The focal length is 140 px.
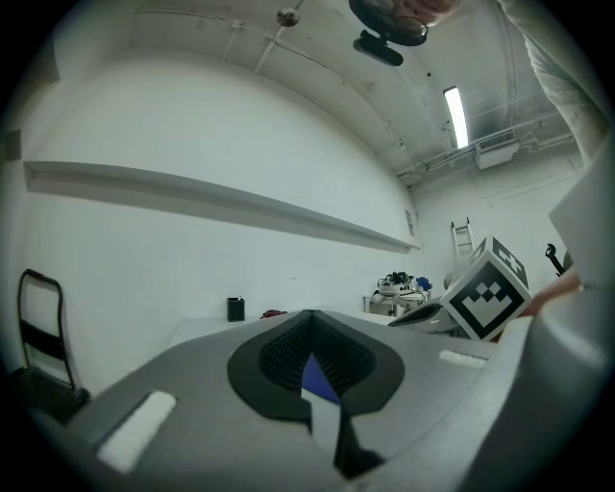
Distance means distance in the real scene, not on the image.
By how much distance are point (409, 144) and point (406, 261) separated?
1835 millimetres

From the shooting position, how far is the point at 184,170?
460mm

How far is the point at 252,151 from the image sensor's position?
0.68 metres

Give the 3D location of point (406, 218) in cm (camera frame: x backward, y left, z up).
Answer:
(-206.7, -158.7, 39.2)

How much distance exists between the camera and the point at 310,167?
926 mm

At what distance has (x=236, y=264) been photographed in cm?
68.5

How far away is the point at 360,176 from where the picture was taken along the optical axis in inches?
53.34

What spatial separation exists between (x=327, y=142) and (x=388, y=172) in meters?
1.44

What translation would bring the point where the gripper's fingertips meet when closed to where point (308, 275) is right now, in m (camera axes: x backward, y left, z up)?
(-0.835, 0.004, -0.161)

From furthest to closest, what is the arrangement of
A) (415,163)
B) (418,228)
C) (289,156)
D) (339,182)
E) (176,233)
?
(418,228), (415,163), (339,182), (289,156), (176,233)

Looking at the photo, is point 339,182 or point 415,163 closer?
point 339,182

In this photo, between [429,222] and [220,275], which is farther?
[429,222]

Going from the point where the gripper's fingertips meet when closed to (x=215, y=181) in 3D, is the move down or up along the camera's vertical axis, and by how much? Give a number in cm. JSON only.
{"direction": "up", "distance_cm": 32.2}

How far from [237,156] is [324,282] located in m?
0.95

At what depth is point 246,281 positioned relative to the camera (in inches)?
27.63

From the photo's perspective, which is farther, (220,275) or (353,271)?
(353,271)

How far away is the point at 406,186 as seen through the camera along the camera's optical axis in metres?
2.57

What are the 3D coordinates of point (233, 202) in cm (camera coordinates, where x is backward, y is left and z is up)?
(-71.3, 39.8, 21.8)

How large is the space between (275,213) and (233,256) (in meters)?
0.35

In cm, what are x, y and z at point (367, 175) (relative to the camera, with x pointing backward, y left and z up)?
(-146.4, -65.6, 75.1)

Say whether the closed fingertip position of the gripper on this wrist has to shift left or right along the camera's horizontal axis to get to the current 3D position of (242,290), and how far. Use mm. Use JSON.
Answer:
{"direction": "left", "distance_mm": 342}

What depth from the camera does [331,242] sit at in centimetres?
111.3

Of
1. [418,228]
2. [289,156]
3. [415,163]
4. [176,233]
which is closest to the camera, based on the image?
[176,233]

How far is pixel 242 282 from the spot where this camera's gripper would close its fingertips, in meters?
0.69

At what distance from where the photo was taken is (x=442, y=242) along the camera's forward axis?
2.15 metres

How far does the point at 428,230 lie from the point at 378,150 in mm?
1812

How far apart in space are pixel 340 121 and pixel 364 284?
71.85 inches
